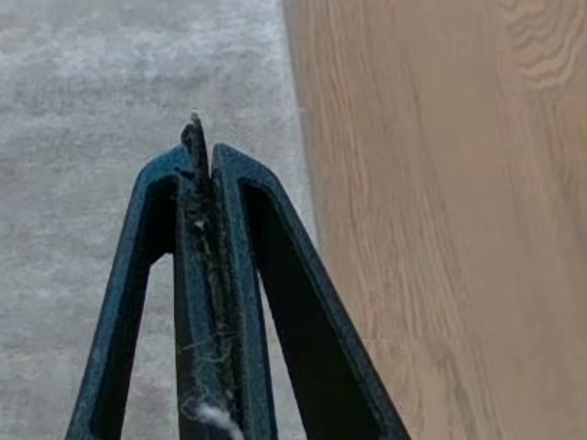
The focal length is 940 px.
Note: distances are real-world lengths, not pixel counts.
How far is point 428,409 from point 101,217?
0.381 metres

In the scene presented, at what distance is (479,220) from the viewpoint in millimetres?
1032

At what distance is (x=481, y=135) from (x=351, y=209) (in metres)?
0.188

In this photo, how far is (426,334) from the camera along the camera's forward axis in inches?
37.17

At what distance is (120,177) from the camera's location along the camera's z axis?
3.092ft

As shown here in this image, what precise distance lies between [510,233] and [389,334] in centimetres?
18.4

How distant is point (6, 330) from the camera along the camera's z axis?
88.8 centimetres

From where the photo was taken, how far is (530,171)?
1080mm

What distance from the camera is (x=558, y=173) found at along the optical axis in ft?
3.557

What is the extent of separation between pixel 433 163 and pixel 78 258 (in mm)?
409

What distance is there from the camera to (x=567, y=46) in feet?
3.974

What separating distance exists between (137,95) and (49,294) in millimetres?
287

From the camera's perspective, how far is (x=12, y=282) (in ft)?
3.021

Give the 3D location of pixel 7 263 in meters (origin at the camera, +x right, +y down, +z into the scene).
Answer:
(-0.298, 0.047, 0.932)

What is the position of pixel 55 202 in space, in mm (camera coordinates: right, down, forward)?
(-261, -18, 984)

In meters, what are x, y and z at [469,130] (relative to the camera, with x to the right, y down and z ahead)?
(0.192, -0.101, 1.110)

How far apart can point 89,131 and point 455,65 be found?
17.67 inches

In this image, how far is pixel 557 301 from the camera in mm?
983
